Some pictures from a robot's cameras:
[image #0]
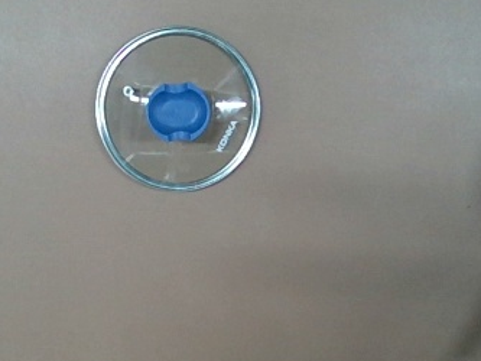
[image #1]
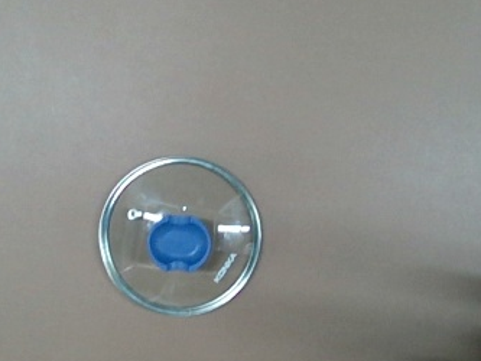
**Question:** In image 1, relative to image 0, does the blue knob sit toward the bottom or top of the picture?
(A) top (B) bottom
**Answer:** (B) bottom

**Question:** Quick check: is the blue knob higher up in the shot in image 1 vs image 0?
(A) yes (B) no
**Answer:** (B) no

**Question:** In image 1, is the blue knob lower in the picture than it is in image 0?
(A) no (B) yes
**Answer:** (B) yes

